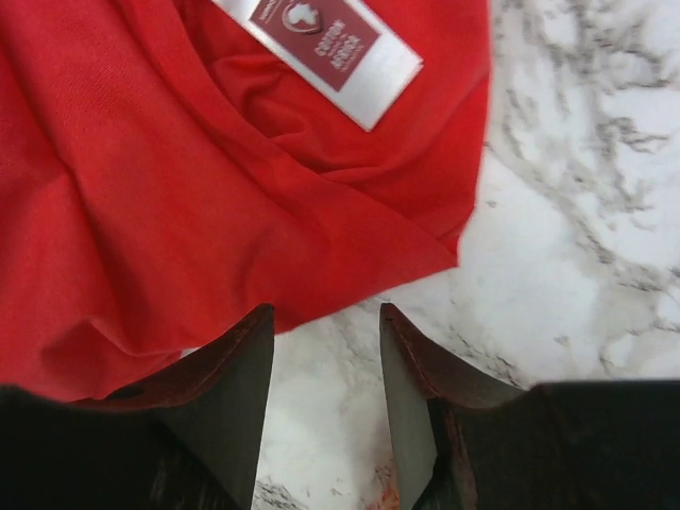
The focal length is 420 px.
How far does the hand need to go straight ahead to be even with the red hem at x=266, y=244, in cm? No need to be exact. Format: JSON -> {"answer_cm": 4}
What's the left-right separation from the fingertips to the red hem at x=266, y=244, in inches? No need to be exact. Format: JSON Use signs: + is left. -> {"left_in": 1}
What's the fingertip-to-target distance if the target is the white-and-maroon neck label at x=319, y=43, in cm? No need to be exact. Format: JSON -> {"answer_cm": 10}
